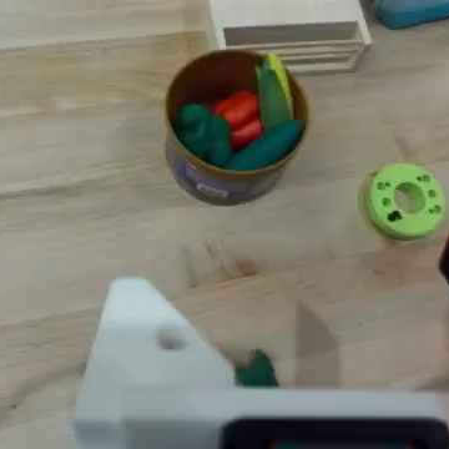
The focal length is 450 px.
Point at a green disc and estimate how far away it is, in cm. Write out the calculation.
Pixel: (403, 201)
Opposite edges: (377, 173), (433, 229)
Size in the image = sqrt((433 - 377)**2 + (229 - 173)**2) = 79 px
Physical size ~ 8.7 cm
Distance from the camera = focal length * physical size / size in the image = 450 * 8.7 / 79 = 49.6 cm
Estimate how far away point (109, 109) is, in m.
0.52
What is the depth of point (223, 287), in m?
0.47
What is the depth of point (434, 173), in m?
0.55
